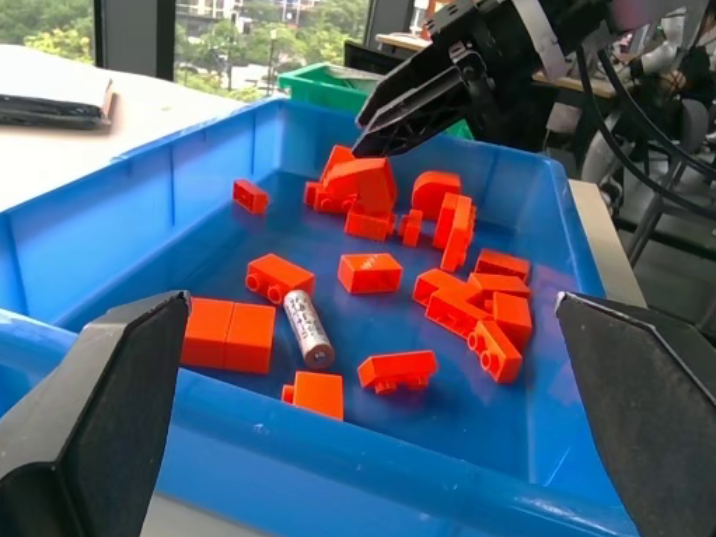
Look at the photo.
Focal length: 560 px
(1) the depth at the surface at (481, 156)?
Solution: about 433 millimetres
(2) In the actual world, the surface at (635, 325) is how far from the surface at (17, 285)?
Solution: about 212 millimetres
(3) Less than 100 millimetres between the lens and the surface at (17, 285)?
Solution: no
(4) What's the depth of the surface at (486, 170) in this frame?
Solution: about 435 millimetres
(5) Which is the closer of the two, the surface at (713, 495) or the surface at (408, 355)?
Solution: the surface at (713, 495)
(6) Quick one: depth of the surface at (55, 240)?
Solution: about 223 millimetres
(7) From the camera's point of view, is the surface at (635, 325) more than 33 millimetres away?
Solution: yes
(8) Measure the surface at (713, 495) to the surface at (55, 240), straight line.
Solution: about 233 millimetres
